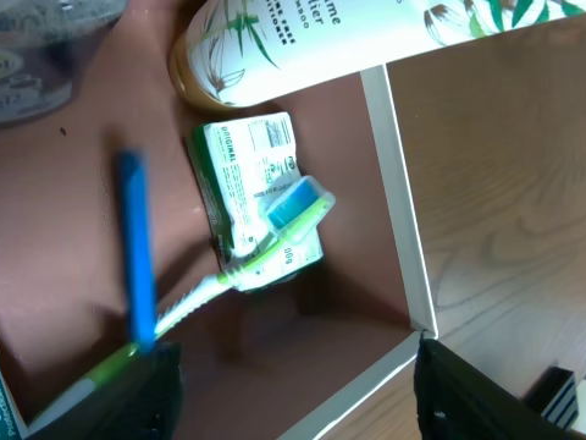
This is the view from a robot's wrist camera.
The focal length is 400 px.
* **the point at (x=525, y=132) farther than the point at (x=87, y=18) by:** 13.5 inches
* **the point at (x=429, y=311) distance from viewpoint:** 7.3 inches
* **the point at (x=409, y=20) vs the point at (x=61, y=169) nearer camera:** the point at (x=409, y=20)
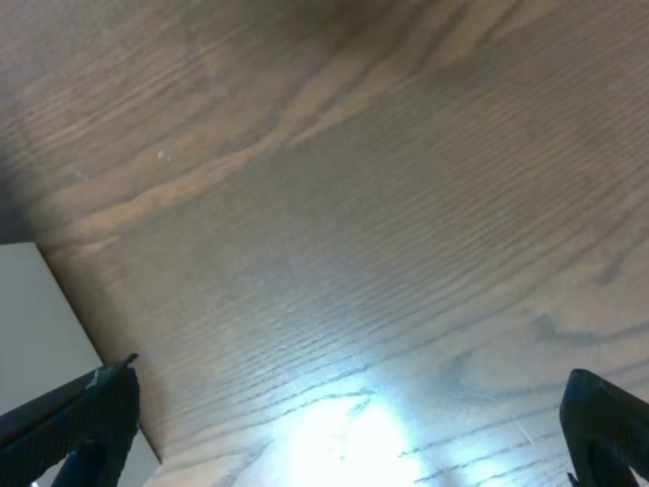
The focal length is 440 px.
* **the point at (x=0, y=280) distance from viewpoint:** 11.1 inches
